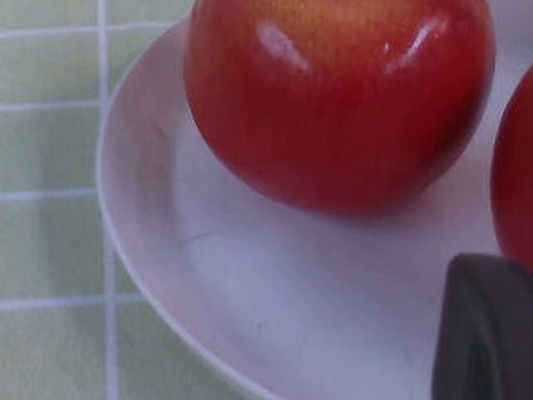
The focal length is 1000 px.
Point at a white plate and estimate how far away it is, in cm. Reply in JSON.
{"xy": [309, 311], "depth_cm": 25.8}
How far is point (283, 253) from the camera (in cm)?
27.2
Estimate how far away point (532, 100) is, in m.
0.229
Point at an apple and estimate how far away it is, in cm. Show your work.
Location: (339, 55)
Opposite edges: (192, 5), (484, 102)
Size in the image = sqrt((484 - 192)**2 + (102 - 5)**2) = 308 px
True size ~ 7.6 cm
Distance from the camera = focal length * true size / size in the image = 1000 * 7.6 / 308 = 24.7 cm
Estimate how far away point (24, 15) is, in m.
0.365
